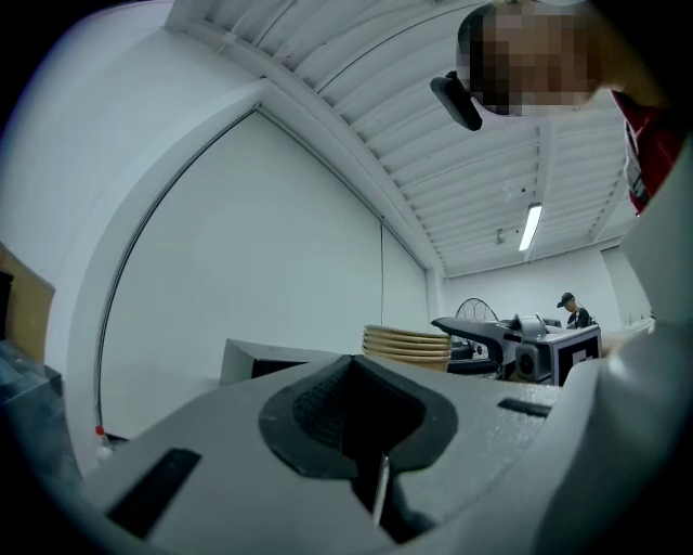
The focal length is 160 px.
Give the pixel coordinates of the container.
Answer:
(405, 344)

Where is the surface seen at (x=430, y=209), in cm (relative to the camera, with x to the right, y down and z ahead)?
(126.4, -101.8, 222.2)

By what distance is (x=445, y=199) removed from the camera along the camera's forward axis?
2.007m

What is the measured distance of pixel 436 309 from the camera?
2883mm

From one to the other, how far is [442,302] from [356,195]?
2895 mm

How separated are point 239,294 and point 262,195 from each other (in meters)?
0.598

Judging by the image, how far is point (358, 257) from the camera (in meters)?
1.493

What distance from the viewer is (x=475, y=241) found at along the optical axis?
8.776ft

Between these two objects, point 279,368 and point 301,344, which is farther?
point 301,344

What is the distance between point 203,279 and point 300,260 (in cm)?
55.0

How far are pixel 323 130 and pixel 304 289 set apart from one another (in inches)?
53.13

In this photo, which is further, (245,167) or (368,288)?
(368,288)

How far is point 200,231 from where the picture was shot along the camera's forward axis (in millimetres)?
587

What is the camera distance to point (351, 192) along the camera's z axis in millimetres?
1642

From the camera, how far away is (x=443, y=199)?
6.593 feet

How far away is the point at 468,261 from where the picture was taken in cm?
338.8

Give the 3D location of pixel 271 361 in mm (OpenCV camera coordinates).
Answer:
(-116, 130, 220)

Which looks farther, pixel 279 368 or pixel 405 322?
pixel 405 322
